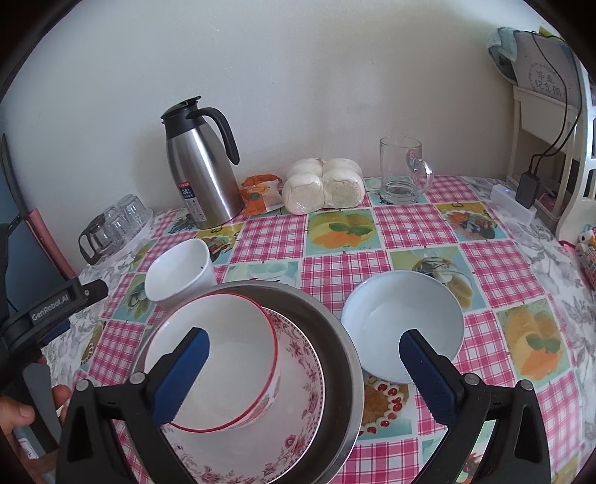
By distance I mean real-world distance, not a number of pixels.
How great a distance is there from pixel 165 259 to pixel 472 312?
44.0 cm

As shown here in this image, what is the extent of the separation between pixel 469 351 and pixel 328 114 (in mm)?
516

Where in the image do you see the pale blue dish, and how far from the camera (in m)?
(402,324), 0.209 m

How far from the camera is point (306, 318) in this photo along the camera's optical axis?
199mm

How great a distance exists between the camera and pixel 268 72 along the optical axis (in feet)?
1.227

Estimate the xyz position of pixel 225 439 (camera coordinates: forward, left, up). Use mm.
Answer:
(145, 66, -152)

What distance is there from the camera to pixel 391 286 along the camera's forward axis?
0.221 m

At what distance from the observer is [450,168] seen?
1.554 ft

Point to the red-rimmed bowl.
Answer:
(224, 365)

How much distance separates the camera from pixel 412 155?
0.329 metres

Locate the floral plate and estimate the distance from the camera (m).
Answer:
[298, 421], 0.149 m

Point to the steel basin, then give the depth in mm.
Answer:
(346, 357), 162 mm

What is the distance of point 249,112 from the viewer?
17.43 inches

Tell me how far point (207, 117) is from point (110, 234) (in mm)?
413

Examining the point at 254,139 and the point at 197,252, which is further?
the point at 254,139

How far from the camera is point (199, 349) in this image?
0.307ft

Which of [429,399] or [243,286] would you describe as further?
[243,286]

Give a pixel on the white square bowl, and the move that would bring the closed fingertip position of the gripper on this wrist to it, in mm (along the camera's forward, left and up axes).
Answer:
(179,272), offset (209, 203, 21)

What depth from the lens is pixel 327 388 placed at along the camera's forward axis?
0.492 feet

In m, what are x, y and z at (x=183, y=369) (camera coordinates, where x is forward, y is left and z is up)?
(0.077, 0.048, -0.044)

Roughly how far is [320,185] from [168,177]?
0.477 m

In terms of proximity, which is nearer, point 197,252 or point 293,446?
point 293,446
